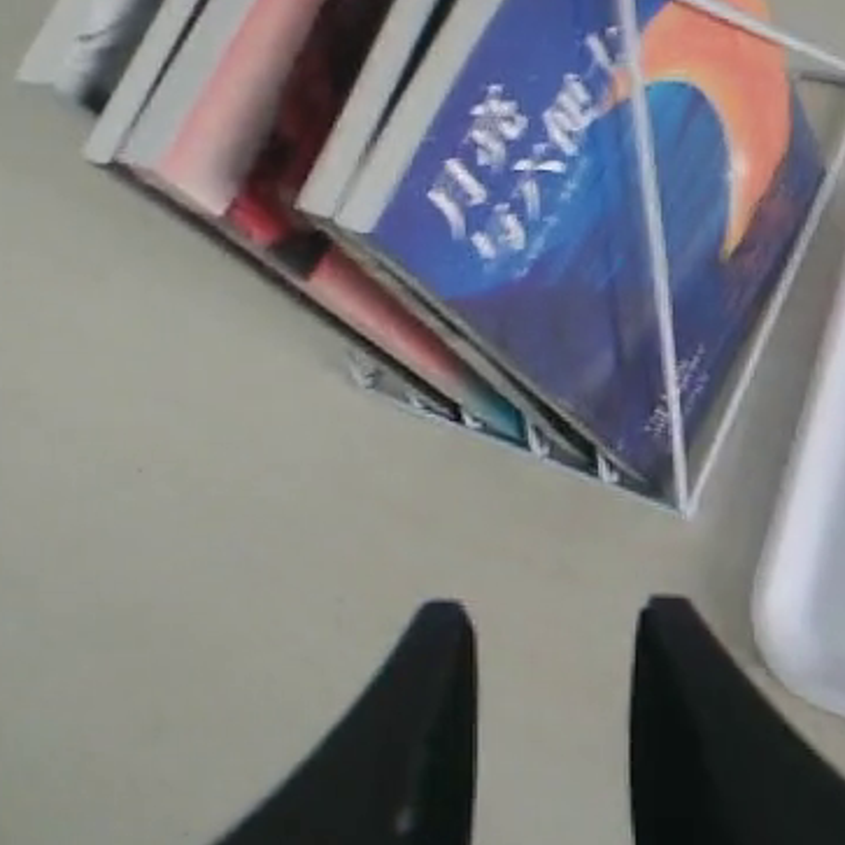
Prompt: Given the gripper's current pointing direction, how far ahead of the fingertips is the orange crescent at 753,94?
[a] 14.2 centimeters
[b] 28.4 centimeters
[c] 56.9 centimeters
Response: b

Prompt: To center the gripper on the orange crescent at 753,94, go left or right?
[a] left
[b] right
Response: b

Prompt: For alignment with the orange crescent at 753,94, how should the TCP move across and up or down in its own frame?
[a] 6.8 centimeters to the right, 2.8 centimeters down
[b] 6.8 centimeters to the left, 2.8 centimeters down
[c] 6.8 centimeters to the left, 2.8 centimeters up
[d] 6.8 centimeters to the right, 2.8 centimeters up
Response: d

